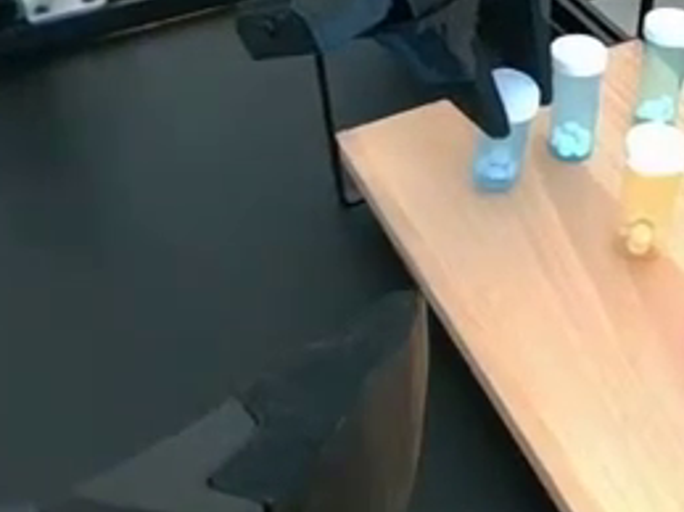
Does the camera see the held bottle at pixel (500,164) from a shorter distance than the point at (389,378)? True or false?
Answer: false
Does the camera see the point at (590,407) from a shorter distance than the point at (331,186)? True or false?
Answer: true
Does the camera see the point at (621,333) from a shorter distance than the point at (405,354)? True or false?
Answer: false
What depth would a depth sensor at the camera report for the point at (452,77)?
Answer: about 35 centimetres
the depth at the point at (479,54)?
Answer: about 34 centimetres
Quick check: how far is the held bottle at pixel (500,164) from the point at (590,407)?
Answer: about 13 centimetres
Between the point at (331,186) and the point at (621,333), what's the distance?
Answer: about 20 centimetres
